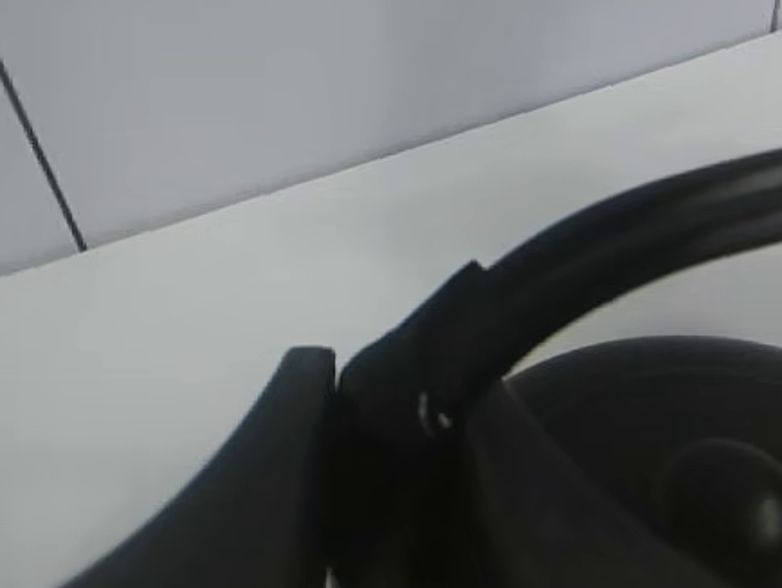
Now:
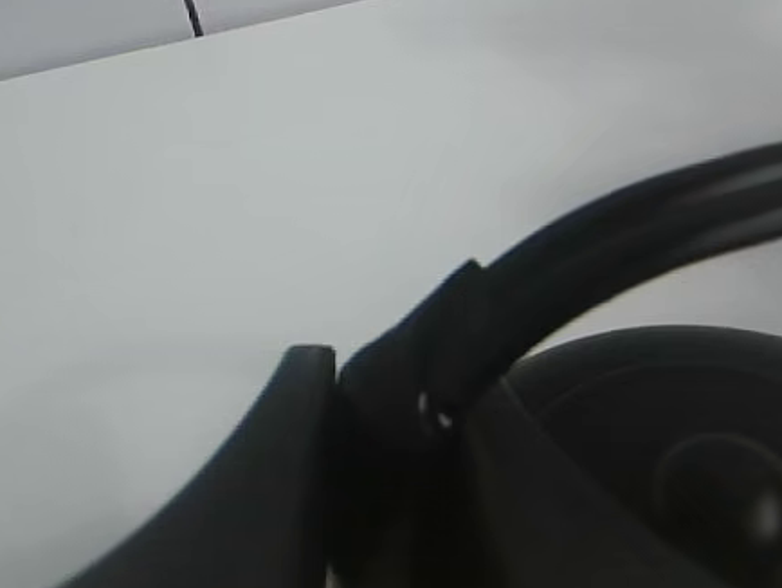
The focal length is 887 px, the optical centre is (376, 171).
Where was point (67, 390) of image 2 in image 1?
out of view
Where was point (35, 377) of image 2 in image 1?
out of view
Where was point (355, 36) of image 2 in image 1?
[239, 242]
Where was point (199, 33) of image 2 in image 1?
[82, 248]
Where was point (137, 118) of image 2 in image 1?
[20, 350]
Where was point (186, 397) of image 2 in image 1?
out of view
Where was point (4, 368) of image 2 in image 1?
out of view
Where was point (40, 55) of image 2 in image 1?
out of view
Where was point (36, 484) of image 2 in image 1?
out of view
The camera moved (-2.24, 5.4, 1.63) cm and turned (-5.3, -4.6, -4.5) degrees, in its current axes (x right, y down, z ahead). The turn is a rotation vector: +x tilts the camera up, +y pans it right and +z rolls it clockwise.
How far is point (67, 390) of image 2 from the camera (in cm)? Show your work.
Match in image 1: out of view, so can't triangulate
Depth ~ 28.5 cm
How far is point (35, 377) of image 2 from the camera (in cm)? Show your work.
Match in image 1: out of view, so can't triangulate
Depth ~ 29.1 cm
